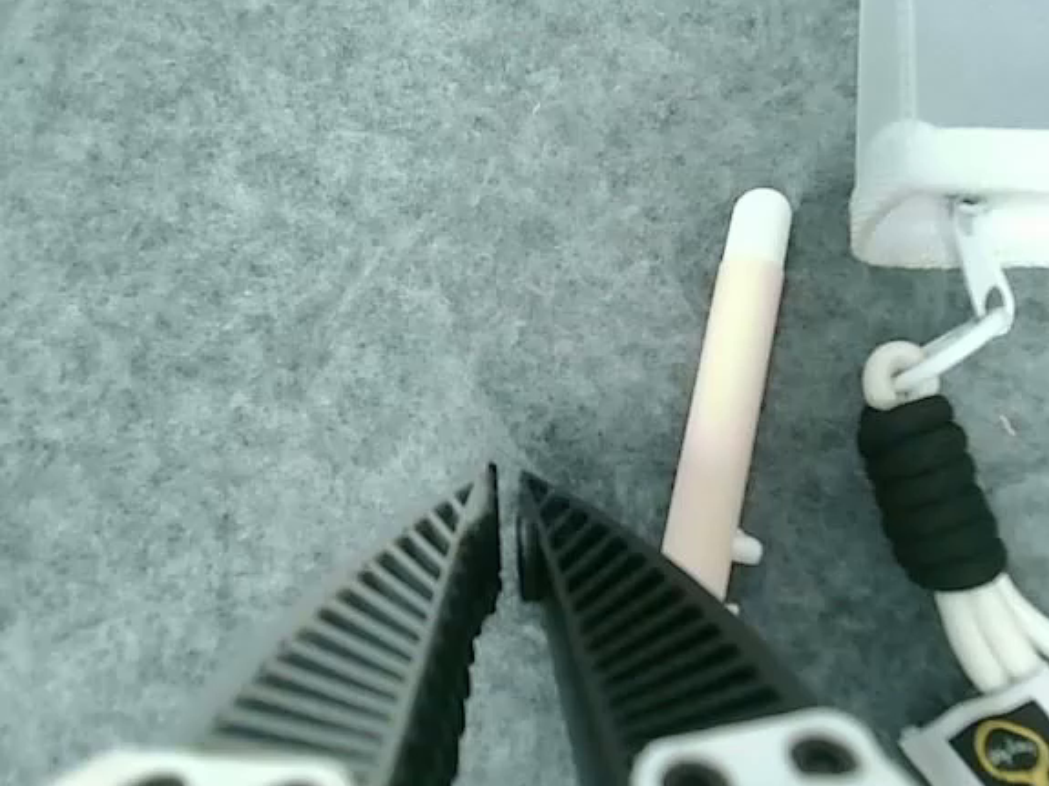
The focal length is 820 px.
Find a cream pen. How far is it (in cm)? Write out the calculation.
Pixel: (727, 403)
Opposite edges: (694, 387), (760, 396)
Apparent size = √((760 - 694)² + (396 - 387)²) = 67 px
True size ≈ 1.3 cm
Depth = focal length × true size / apparent size = 820 × 1.3 / 67 = 15.9 cm
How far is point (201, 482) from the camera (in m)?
0.178
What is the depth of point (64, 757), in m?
0.168
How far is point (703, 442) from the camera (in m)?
0.160
